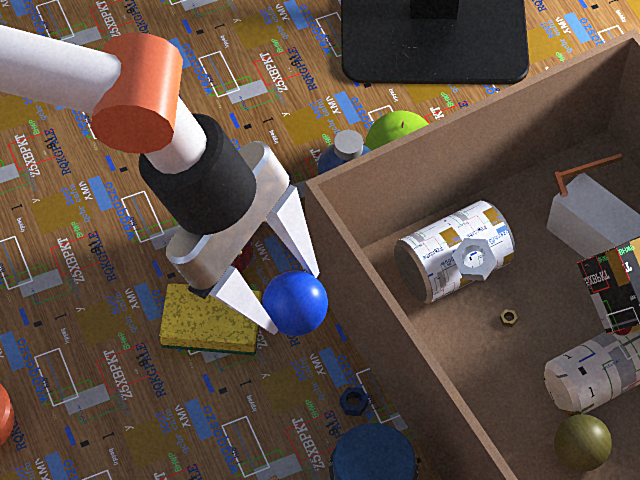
Edge to edge, how wide is the nut at (356, 394)?
0.03 metres.
Could you tell me how far apart the nut at (356, 394) and the hex key at (567, 174) really are?
0.33 metres.
distance from camera to the nut at (356, 394)?
1.65 metres.
Find the distance between the hex key at (567, 174) and the camera.
1.72 metres.
